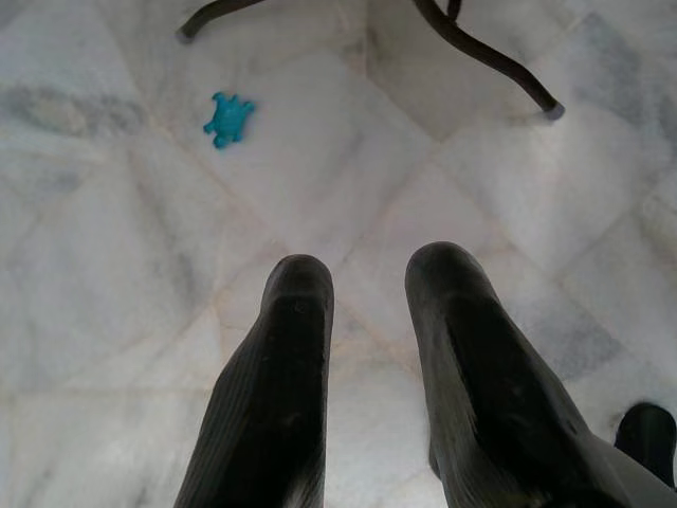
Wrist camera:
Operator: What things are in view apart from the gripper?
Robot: A small turquoise turtle-shaped object, dark curved legs of some furniture, a tiled floor, and a dark rounded object at the lower right are in view.
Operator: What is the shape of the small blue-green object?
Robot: It is shaped like a turtle, with a rounded body and small limbs sticking out.
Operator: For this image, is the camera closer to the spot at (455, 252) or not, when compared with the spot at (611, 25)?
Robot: Yes
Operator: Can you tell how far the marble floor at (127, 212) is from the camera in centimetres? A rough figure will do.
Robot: Somewhere near 72 cm.
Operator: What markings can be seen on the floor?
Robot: The floor has grey and brownish veins and patches, with lines between its tiles.
